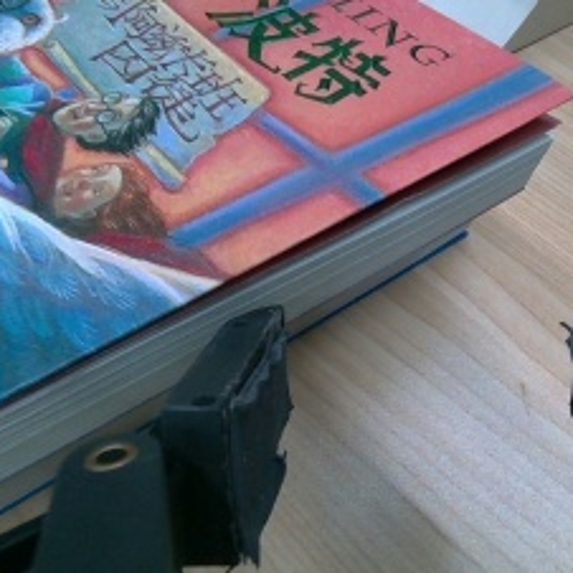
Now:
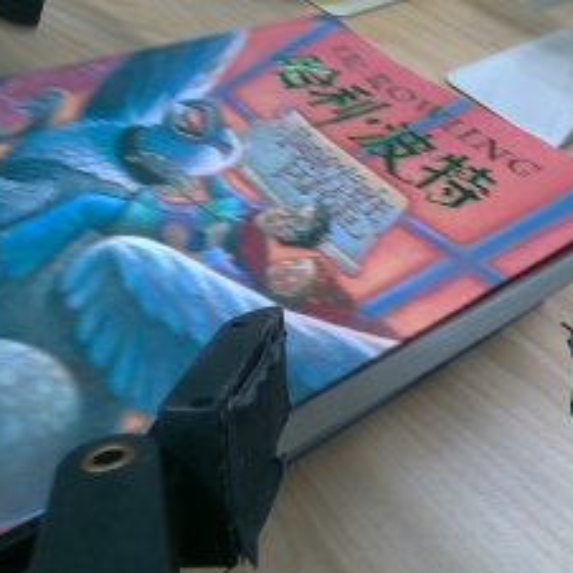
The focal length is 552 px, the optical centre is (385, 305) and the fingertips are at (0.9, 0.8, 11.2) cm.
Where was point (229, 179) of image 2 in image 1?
[29, 61]
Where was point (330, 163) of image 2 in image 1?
[174, 44]
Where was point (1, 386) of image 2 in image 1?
out of view
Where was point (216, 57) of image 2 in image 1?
out of view
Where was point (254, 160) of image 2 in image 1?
[70, 38]
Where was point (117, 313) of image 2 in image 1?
out of view
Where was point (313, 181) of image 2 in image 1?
[145, 66]
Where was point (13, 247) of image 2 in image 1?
out of view
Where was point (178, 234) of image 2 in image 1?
out of view
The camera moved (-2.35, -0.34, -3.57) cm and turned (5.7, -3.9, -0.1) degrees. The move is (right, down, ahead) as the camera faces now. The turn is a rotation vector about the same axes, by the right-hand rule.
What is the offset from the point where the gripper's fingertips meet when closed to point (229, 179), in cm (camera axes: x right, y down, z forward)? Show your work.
Match in image 1: (29, 61)
Lens distortion: small
Corrected for the turn = (29, 61) rotated by (-5.7, 3.9, 0.1) degrees = (92, 132)
Parallax in x = 92 − 229 = -137 px
Pixels from centre = 92 − 385 = -293 px
Depth = (focal length × move right − pixels from centre × move ahead) ÷ parallax = (552 × (-2.35) − (-293) × (-3.57)) ÷ (-137) = (-1297.2 − 1046.01) ÷ (-137) = -2343.21 ÷ (-137) = 17.1 cm
Right of the camera = (x − centre x) × depth ÷ focal length = (229 − 385) × 17.1 ÷ 552 = -4.8 cm
Down from the camera = (y − centre y) × depth ÷ focal length = (179 − 305) × 17.1 ÷ 552 = -3.9 cm
From the fingertips = (right, down, depth) − fingertips = (-4.8, -3.9, 17.1) − (0.9, 0.8, 11.2) = (-5.7, -4.7, 5.9) cm
Would closing now pinch that exact spot? no
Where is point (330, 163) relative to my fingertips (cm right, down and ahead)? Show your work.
Match in image 1: (174, 44)
Lens distortion: small
Corrected for the turn = (174, 44) rotated by (-5.7, 3.9, 0.1) degrees = (224, 113)
Parallax in x = 224 − 330 = -106 px
Pixels from centre = 224 − 385 = -161 px
Depth = (focal length × move right − pixels from centre × move ahead) ÷ parallax = (552 × (-2.35) − (-161) × (-3.57)) ÷ (-106) = (-1297.2 − 574.77) ÷ (-106) = -1871.97 ÷ (-106) = 17.7 cm
Right of the camera = (x − centre x) × depth ÷ focal length = (330 − 385) × 17.7 ÷ 552 = -1.8 cm
Down from the camera = (y − centre y) × depth ÷ focal length = (163 − 305) × 17.7 ÷ 552 = -4.6 cm
From the fingertips = (right, down, depth) − fingertips = (-1.8, -4.6, 17.7) − (0.9, 0.8, 11.2) = (-2.7, -5.4, 6.5) cm
Would closing now pinch that exact spot? no
